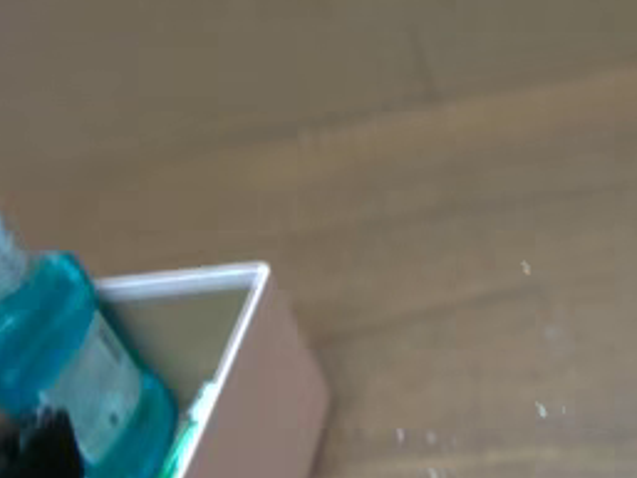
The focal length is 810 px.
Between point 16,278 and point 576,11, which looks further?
point 576,11

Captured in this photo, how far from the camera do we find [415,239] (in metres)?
0.562

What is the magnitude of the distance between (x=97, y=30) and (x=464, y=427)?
1.590 feet

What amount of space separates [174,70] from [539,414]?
466mm

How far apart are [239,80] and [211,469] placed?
44.7 cm

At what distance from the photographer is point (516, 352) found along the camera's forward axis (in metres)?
0.450

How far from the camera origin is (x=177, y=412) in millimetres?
504

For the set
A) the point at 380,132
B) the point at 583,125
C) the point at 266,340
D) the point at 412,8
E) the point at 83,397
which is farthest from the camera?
the point at 380,132

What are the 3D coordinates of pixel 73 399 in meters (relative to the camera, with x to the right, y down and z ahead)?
(-0.117, 0.077, 0.426)

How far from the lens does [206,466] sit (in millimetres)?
344

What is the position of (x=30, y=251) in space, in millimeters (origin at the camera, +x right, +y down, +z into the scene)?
(-240, 8, 736)

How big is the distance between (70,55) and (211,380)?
0.383 m

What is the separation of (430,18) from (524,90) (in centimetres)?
10.3

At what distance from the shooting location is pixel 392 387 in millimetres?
465

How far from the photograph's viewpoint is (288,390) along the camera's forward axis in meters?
0.422

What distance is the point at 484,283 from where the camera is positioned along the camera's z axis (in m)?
0.503

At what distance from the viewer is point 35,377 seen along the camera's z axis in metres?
0.409

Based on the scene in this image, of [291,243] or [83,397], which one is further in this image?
[291,243]

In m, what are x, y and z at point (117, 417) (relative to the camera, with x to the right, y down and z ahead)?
(-0.101, 0.091, 0.451)

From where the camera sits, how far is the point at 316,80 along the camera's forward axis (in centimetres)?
71.3

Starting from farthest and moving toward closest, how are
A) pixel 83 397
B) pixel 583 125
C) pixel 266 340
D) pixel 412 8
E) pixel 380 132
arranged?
pixel 380 132 > pixel 412 8 > pixel 583 125 > pixel 83 397 > pixel 266 340

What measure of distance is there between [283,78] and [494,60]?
0.187 m

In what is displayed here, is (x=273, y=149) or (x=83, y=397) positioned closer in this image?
(x=83, y=397)
